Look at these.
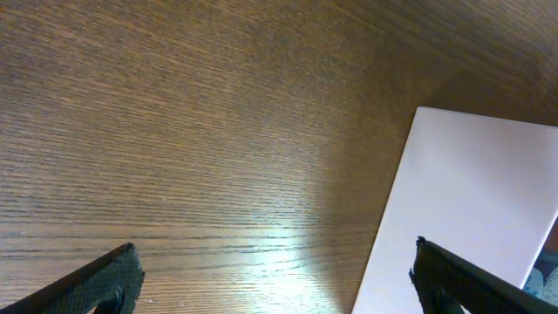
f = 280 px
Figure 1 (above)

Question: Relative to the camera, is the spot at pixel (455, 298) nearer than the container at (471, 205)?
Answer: yes

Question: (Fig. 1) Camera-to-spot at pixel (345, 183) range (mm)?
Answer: It's about 197 millimetres away.

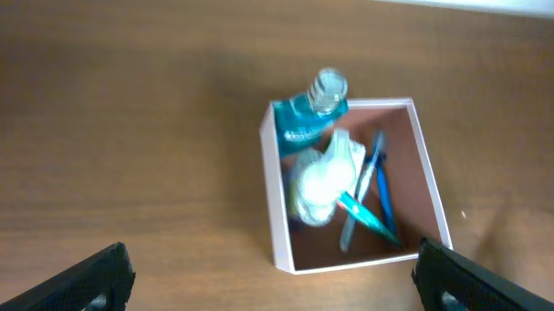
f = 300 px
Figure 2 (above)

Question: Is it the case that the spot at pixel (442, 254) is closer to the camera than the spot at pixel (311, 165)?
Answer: yes

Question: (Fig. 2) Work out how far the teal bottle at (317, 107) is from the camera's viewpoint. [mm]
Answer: The camera is 300 millimetres from the teal bottle at (317, 107).

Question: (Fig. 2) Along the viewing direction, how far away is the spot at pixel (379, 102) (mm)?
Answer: That's 385 millimetres.

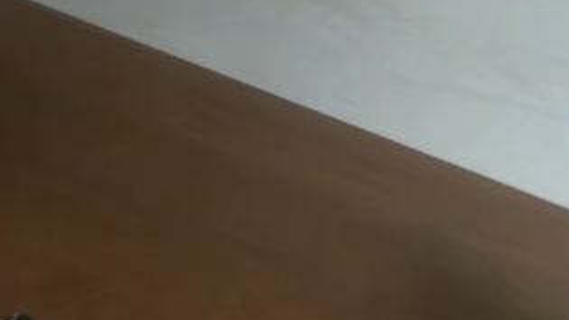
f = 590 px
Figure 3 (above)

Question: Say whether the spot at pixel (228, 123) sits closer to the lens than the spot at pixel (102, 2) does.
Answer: yes

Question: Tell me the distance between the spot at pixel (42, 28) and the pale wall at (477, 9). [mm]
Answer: Approximately 438 millimetres.

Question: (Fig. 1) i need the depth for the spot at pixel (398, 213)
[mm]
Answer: The depth is 207 millimetres.

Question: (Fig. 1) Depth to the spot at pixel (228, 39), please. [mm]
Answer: 142 millimetres from the camera.

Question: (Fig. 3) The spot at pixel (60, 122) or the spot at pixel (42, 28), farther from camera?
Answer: The spot at pixel (42, 28) is more distant.

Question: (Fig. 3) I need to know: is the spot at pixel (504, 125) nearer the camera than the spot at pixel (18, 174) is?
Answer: no

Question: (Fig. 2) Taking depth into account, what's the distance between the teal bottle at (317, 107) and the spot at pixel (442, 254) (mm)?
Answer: About 231 millimetres, straight-line.

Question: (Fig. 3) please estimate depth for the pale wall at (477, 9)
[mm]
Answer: Estimated at 553 millimetres.

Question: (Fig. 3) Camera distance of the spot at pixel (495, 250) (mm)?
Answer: I'd say 505 millimetres.

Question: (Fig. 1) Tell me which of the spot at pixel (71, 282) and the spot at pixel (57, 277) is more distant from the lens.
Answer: The spot at pixel (57, 277) is the farther one.

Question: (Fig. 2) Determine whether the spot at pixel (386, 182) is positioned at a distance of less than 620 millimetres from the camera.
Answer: yes

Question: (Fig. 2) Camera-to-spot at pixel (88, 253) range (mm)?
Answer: It's about 352 millimetres away.

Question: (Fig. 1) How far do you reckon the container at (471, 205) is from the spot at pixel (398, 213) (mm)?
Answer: About 53 millimetres.

